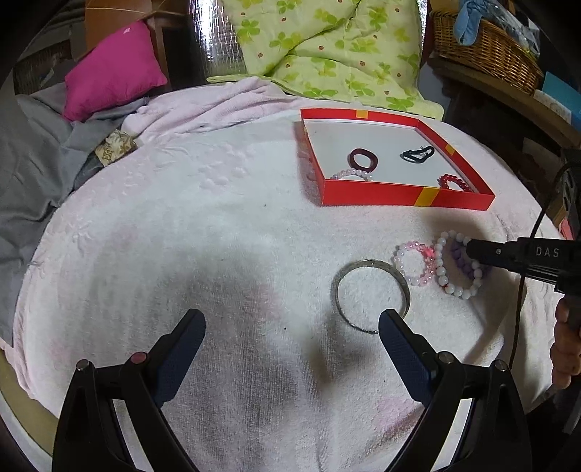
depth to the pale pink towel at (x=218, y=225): 219 mm
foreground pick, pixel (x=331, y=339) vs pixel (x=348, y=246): Pixel (x=331, y=339)
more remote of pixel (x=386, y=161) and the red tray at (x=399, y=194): Pixel (x=386, y=161)
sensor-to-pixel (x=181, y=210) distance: 236 mm
